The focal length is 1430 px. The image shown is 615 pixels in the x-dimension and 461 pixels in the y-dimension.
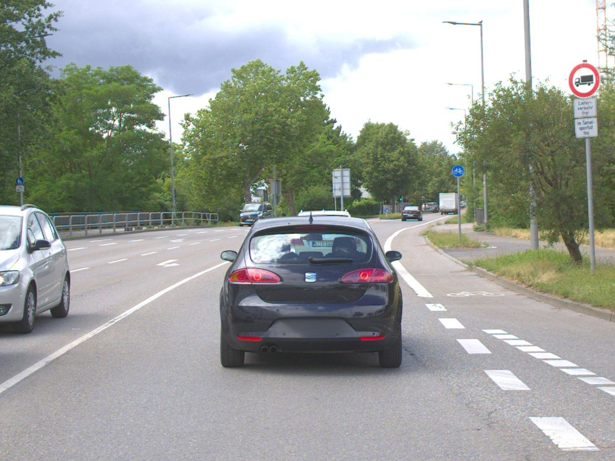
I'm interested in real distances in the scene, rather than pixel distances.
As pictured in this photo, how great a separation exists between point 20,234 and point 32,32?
180ft

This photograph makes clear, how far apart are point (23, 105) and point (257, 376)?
181ft

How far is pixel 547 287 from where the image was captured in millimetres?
23899

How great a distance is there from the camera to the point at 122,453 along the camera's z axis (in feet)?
29.2

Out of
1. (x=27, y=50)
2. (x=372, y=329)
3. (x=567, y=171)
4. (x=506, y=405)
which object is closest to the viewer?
(x=506, y=405)

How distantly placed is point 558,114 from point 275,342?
14161 mm

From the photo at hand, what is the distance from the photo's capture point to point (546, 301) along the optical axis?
23009 mm

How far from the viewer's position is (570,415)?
10679 millimetres

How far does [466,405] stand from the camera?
11.3m

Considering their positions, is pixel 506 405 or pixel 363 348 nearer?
pixel 506 405

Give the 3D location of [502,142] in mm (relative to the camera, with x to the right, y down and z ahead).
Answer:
(3519, -1567, 25701)

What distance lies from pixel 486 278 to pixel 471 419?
64.3ft

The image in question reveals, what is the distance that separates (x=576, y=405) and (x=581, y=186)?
16.4 m

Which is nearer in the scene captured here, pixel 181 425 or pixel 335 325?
pixel 181 425

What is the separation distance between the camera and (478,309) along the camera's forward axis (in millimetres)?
21444

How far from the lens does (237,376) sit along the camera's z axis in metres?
13.0

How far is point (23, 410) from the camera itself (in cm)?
1077

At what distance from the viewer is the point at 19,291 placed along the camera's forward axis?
665 inches

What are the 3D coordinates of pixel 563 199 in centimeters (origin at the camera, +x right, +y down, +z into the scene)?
(457, -55, 2538)

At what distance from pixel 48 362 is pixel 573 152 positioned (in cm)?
1464

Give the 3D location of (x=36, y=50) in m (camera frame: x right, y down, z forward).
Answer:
(-13.32, -8.79, 70.25)

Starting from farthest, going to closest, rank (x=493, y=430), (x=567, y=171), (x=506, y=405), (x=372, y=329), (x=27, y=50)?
(x=27, y=50)
(x=567, y=171)
(x=372, y=329)
(x=506, y=405)
(x=493, y=430)
